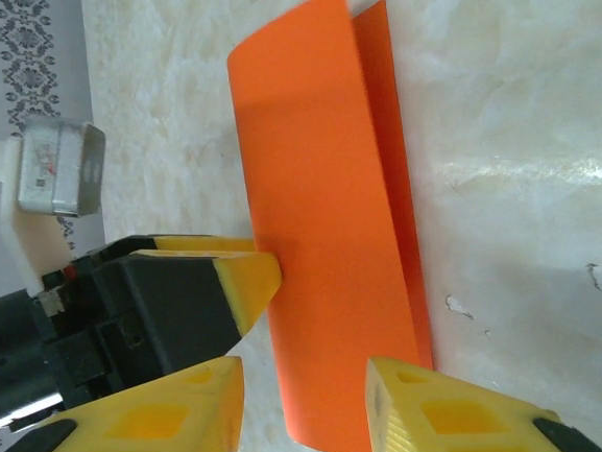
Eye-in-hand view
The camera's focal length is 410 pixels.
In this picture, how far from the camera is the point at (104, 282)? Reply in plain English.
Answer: Maybe 157 millimeters.
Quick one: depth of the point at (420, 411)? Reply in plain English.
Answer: Somewhere near 67 millimeters.
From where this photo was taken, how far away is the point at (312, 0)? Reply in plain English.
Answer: It's roughly 173 millimeters from the lens.
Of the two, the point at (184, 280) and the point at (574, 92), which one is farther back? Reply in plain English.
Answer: The more distant is the point at (184, 280).
